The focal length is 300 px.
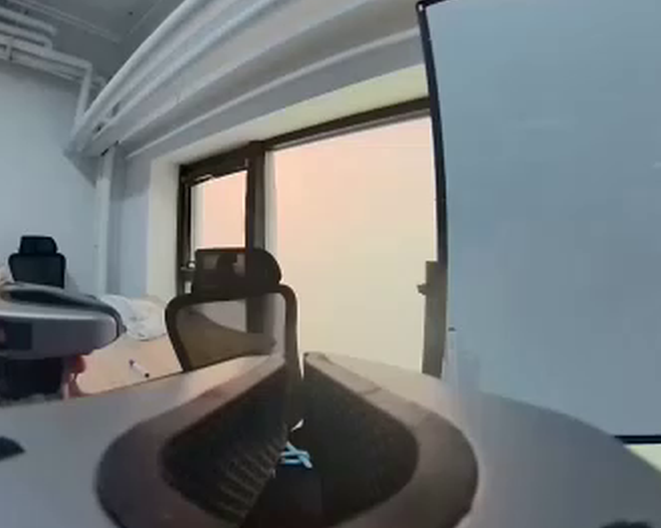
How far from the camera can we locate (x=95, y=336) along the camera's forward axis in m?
0.167

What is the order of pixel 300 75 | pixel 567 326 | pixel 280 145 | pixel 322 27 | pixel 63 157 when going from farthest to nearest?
pixel 63 157 > pixel 280 145 > pixel 300 75 > pixel 322 27 > pixel 567 326

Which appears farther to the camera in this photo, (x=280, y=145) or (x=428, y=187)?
(x=280, y=145)

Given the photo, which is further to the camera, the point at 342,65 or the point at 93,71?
the point at 93,71

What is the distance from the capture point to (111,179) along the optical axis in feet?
7.255

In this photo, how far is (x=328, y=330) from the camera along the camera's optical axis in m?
1.585

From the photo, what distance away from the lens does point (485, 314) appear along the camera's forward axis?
21.06 inches

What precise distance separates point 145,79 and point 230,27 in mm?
792

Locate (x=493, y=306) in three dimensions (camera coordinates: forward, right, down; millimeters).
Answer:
(526, 293, 82)

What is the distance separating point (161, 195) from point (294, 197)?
1.168 meters

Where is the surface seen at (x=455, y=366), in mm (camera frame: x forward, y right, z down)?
(570, 240, 201)

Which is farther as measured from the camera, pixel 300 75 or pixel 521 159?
pixel 300 75

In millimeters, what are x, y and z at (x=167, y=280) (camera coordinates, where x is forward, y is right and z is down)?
(2187, -1258, 154)

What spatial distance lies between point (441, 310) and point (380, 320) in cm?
85.2

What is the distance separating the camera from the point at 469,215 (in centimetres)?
53.5

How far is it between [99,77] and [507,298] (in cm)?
320.5

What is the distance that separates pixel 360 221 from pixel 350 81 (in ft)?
2.118

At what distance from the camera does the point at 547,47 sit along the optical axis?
40.8 centimetres

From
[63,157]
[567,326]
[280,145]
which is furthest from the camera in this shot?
[63,157]

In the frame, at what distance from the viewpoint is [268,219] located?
175.8 cm

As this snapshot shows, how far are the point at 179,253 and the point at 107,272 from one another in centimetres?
78.5

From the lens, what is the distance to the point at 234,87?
1.408 meters

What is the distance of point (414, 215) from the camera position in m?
1.290
